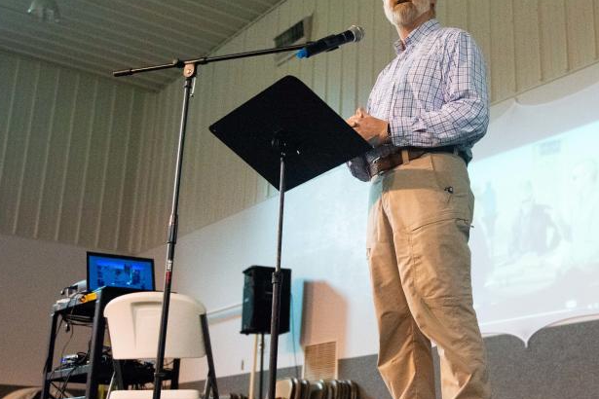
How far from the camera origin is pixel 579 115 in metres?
4.38

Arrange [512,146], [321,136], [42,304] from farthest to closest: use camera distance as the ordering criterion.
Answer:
[42,304] → [512,146] → [321,136]

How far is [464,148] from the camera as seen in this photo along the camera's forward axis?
231 cm

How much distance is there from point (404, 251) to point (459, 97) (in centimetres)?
48

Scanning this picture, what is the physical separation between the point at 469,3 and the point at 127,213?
16.2ft

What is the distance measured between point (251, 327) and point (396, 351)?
11.9ft

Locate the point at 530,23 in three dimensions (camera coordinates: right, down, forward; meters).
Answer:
(1.42, -1.08, 4.86)

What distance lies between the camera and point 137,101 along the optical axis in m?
9.22

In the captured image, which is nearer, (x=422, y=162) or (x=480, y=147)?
(x=422, y=162)

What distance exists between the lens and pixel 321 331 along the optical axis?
584cm

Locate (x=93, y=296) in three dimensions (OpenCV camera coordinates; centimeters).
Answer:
(-103, 49, 396)

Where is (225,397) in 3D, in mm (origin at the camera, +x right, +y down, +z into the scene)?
(-613, 1642, 6460)

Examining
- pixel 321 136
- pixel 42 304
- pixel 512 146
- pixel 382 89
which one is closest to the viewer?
pixel 321 136

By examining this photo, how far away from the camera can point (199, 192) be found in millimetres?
7977

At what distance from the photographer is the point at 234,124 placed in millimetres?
2162

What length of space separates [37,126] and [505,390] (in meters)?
5.98

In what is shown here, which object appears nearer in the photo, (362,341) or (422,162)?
(422,162)

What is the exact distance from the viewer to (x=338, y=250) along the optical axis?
5912 mm

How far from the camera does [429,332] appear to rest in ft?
6.94

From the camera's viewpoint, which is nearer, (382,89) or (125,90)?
(382,89)

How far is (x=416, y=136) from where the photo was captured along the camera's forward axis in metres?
2.22

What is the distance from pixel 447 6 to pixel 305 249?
2149mm

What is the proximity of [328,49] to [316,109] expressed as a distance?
491mm
